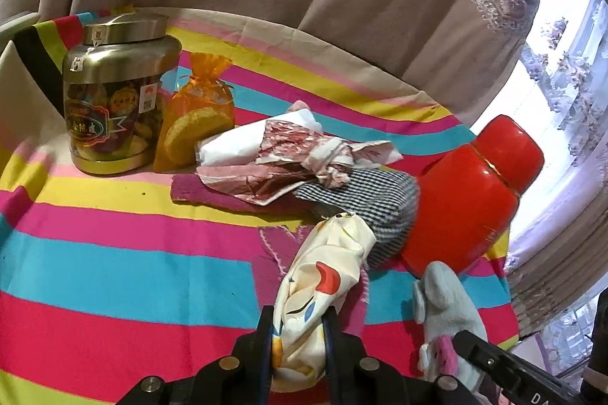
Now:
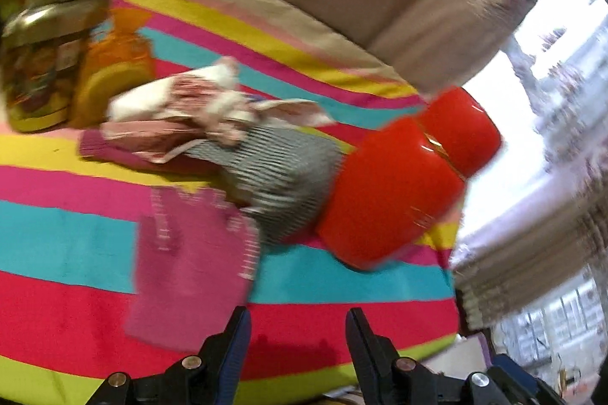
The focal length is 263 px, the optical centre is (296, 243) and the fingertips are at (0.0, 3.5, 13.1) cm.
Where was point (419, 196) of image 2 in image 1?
[486, 215]
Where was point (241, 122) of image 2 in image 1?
[344, 166]
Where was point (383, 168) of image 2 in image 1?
[454, 194]
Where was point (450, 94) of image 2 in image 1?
[495, 121]
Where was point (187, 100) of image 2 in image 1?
[286, 146]
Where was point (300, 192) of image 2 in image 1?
[402, 223]
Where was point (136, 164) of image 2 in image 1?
[233, 206]
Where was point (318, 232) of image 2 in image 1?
[403, 256]
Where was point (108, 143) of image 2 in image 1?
[203, 187]
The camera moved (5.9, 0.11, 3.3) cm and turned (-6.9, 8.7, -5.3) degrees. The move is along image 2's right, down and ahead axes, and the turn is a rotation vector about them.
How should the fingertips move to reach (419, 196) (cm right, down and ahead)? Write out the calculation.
Same point in image 1: (486, 215)
Lens distortion: too large to triangulate
Depth ≈ 22.0 cm
Right of the camera ≈ 11.2 cm
Down from the camera ≈ -4.3 cm
From the fingertips = (right, down, depth) - fingertips = (11.2, -4.3, 22.0) - (0.0, 3.5, 13.1) = (11.2, -7.8, 8.9) cm
Would closing now pinch that exact spot? no
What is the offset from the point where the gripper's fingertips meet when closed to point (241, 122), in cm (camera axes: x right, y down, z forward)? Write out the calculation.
Same point in image 1: (344, 166)
Lens distortion: too large to triangulate
Depth ≈ 18.5 cm
Right of the camera ≈ -4.3 cm
Down from the camera ≈ -9.3 cm
From the fingertips = (right, down, depth) - fingertips = (-4.3, -9.3, 18.5) - (0.0, 3.5, 13.1) = (-4.3, -12.8, 5.4) cm
Would closing now pinch that exact spot? no
